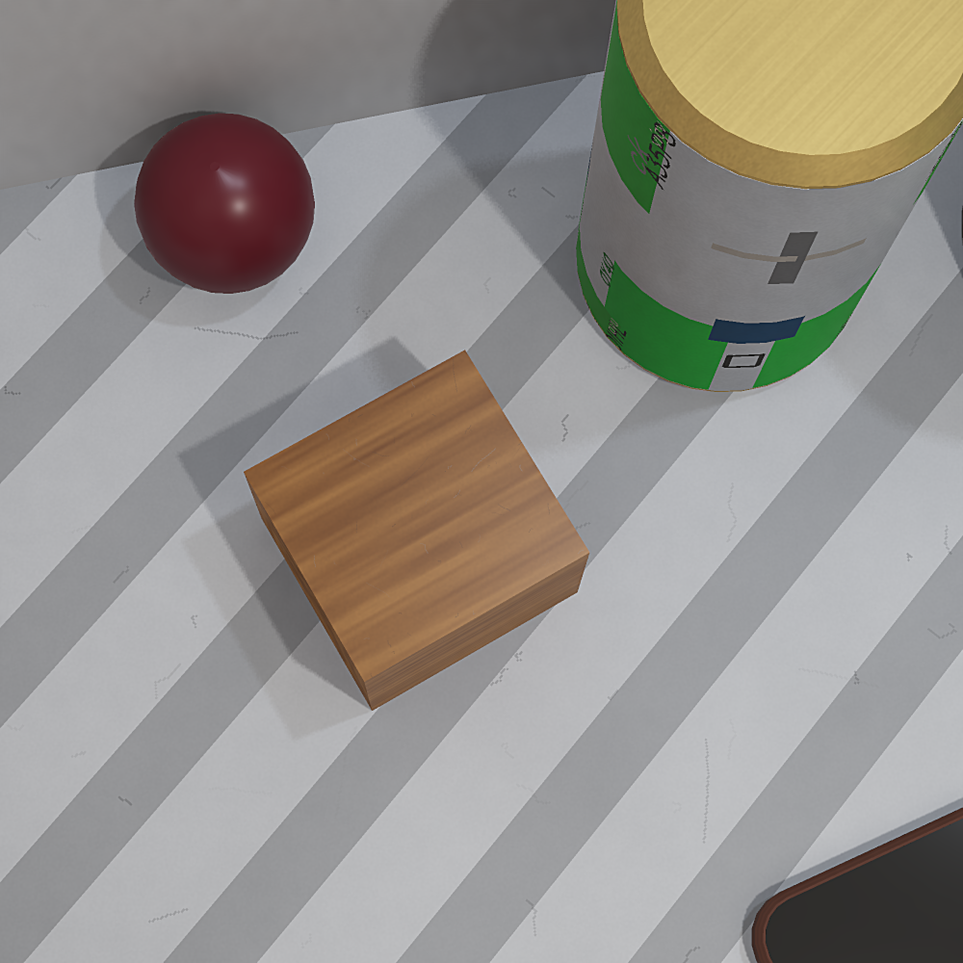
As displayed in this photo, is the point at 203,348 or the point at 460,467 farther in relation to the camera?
the point at 203,348

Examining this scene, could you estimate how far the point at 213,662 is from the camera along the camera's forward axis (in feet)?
1.40

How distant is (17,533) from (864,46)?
21.5cm

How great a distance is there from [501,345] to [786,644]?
0.09m

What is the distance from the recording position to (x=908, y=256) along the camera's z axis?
0.45 meters

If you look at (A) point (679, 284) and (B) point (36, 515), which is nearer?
(A) point (679, 284)

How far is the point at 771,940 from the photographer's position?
0.40m

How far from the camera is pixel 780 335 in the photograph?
40.5cm

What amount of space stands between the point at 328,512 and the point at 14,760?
0.09 metres

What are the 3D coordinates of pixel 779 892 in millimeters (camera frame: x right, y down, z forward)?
(63, 87, 412)

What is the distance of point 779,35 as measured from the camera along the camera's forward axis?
333mm

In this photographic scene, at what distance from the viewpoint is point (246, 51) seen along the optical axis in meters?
0.42

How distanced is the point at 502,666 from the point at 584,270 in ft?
0.30

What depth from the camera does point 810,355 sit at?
43.2 cm

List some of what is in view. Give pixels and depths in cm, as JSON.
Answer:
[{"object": "can", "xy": [757, 173], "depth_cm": 33.0}, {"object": "ball", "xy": [224, 203], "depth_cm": 41.3}]

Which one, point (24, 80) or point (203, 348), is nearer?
point (24, 80)

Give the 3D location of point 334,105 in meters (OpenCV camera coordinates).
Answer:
(-0.034, -0.087, 0.451)

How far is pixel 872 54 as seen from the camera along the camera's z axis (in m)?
0.33
